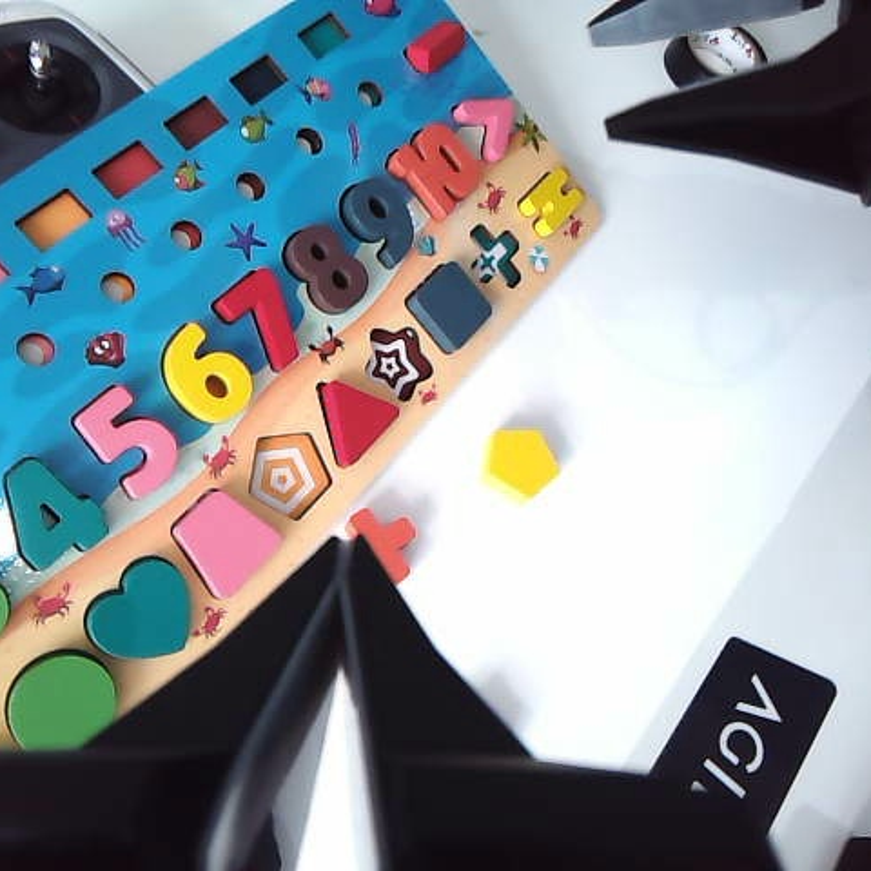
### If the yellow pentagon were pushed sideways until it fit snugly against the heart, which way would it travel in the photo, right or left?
left

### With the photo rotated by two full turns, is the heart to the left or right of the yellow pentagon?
left

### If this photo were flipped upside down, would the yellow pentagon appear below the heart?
yes

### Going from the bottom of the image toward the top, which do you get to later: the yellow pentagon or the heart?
the yellow pentagon

